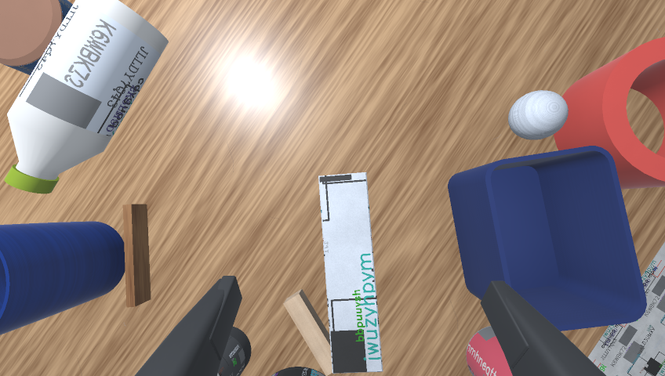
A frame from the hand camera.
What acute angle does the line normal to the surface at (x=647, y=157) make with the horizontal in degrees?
90

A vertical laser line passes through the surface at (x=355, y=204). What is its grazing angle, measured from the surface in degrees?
90

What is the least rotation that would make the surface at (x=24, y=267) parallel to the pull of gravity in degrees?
0

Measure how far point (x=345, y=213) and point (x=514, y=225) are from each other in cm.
15.6

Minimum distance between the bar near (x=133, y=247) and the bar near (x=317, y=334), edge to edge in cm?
13.1

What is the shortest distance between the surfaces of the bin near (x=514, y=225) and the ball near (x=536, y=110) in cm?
1.6

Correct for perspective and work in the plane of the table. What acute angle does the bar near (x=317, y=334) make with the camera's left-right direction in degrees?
57

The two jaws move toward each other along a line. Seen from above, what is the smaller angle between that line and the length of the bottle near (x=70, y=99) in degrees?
61

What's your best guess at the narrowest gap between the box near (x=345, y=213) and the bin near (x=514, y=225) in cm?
7.6

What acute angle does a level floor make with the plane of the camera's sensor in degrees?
5

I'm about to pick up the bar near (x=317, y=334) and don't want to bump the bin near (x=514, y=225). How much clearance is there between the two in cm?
12.6

